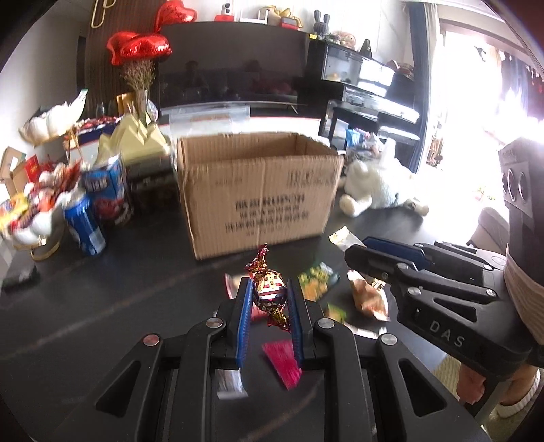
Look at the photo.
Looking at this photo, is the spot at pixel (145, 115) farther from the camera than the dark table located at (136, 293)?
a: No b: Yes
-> b
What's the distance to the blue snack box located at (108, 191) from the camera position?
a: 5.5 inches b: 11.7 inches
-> b
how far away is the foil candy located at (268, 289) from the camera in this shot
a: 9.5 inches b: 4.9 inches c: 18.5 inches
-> b
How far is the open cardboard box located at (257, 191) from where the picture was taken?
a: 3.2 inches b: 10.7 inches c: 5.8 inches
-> b
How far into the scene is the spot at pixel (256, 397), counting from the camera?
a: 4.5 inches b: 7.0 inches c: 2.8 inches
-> b
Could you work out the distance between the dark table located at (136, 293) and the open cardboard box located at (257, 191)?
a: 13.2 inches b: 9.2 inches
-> b
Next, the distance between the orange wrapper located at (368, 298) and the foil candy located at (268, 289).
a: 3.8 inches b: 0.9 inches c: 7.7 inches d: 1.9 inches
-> c
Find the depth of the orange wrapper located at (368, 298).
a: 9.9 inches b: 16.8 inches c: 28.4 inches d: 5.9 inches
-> a
